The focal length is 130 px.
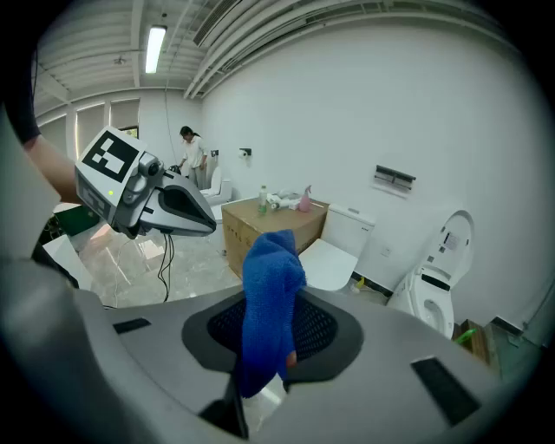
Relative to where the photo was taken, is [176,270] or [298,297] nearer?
[298,297]

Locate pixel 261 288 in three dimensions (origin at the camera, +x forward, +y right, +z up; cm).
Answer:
(7.4, -0.9, -4.0)

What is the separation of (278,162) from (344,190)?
2.714ft

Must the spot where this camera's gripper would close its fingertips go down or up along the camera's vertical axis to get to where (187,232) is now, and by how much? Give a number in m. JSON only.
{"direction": "up", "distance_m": 0.037}

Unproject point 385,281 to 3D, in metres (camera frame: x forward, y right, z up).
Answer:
(0.999, 1.048, -0.584)

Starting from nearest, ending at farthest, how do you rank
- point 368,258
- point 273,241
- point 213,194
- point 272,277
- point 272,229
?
point 272,277
point 273,241
point 272,229
point 368,258
point 213,194

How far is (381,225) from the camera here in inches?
36.87

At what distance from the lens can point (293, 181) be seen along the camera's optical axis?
1433mm

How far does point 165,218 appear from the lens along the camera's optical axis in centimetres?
14.0

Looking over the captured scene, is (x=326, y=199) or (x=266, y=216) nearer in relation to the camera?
(x=266, y=216)

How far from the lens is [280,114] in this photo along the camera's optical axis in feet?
4.122

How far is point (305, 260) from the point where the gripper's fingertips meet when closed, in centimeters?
82.2

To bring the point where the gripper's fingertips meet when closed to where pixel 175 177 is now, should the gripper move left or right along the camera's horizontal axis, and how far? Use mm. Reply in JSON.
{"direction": "left", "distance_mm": 151}

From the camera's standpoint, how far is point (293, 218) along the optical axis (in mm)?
908

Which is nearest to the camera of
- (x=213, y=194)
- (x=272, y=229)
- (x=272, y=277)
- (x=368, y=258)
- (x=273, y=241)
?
(x=272, y=277)

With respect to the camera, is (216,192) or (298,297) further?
(216,192)

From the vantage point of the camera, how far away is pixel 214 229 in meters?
0.192

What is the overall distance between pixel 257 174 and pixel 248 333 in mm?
1904

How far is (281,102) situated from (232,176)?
145.5cm

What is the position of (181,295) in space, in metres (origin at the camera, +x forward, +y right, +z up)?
(0.898, -0.822, -0.638)

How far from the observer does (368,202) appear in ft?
3.181

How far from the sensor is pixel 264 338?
0.227 feet

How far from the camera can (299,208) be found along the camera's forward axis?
1.059m

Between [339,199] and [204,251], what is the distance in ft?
5.060

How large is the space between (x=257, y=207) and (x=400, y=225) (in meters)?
1.171

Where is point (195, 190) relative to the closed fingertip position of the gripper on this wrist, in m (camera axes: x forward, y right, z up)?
(0.084, -0.125, 0.103)

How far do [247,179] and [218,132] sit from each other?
4.406ft
